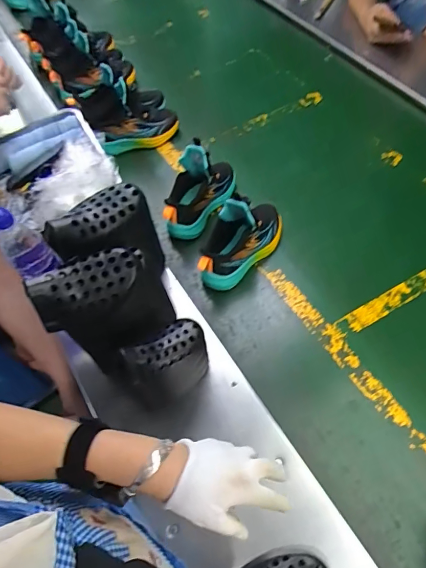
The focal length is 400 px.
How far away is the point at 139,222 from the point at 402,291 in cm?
48.3

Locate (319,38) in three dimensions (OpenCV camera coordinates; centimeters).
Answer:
(30.9, -68.4, 122.7)

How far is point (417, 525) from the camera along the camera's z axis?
49.1 centimetres

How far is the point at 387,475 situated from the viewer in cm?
53.5

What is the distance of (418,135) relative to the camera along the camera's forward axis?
92.9cm

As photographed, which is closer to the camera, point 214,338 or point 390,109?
point 214,338

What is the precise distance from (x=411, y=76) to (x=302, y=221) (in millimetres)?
715

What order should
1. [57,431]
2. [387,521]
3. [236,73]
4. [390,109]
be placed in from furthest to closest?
[236,73]
[390,109]
[387,521]
[57,431]

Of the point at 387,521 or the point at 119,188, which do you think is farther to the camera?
the point at 119,188

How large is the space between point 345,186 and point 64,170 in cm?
59.5

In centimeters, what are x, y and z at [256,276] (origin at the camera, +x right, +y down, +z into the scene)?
(8.8, -1.0, 78.7)

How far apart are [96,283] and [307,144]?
0.65 m

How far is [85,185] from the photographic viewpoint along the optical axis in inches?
31.78

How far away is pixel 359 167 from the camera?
92.8 cm

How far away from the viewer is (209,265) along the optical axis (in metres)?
0.73

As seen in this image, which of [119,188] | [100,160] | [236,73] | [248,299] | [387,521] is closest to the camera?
[387,521]

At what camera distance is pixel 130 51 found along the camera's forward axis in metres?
1.44

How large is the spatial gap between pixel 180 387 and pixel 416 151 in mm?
740

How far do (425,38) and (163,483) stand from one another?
130.0 centimetres

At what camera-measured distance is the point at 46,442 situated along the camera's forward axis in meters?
0.34

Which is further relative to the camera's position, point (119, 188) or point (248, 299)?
point (248, 299)

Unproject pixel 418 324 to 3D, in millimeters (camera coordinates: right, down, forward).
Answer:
(381, 77, 708)

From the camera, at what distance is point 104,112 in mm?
1028
